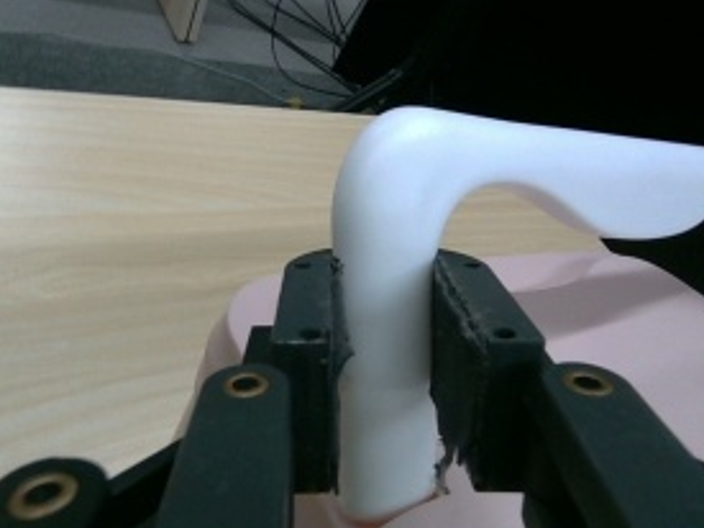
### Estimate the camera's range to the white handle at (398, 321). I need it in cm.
10.4 cm.

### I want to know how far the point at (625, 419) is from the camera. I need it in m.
0.064 m.

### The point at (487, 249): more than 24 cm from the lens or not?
Yes.

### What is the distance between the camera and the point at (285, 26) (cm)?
197.6 cm.

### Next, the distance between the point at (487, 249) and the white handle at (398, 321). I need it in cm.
41.4 cm.

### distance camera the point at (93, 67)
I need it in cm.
140.1 cm.

